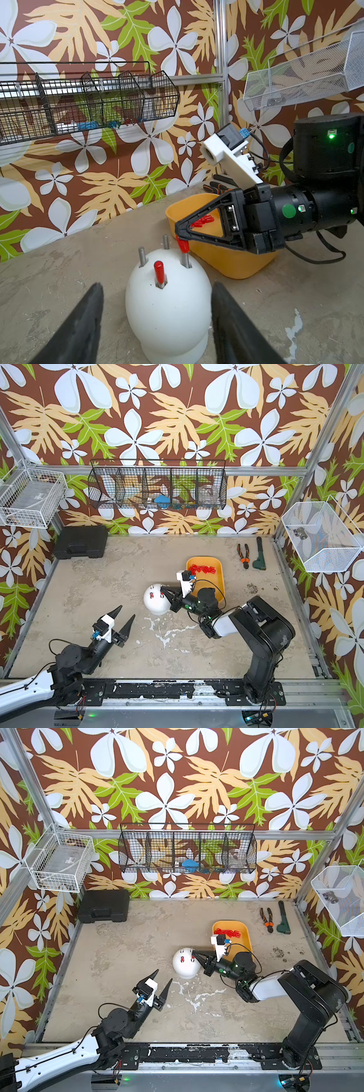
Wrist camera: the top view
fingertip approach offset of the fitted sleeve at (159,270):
10 centimeters.
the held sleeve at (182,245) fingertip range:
16 centimeters.
